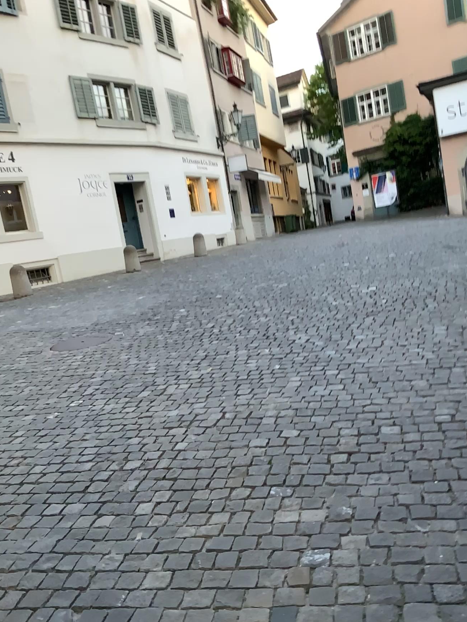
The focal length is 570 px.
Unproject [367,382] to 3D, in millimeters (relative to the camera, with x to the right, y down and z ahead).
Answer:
(941, 500, 4017)

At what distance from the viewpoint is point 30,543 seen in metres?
2.68

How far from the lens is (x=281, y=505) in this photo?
2625 mm

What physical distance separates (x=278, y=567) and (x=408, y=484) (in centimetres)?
76

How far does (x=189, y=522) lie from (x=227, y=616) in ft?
2.27

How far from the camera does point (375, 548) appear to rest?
7.13 ft

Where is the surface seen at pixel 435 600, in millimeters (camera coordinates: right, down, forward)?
(655, 941, 1867)

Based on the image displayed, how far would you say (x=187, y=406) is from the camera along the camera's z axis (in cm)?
424

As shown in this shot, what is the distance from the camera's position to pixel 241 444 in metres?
3.40

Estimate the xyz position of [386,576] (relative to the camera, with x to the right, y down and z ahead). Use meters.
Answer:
(0.54, 0.93, 2.02)

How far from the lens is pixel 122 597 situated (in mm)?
2177

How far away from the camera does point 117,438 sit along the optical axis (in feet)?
12.6

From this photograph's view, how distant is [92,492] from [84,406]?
164 centimetres

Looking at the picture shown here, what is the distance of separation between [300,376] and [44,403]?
2.20 metres

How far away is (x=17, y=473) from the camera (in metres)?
3.51

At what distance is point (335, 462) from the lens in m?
2.94

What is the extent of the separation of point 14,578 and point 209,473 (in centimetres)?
106
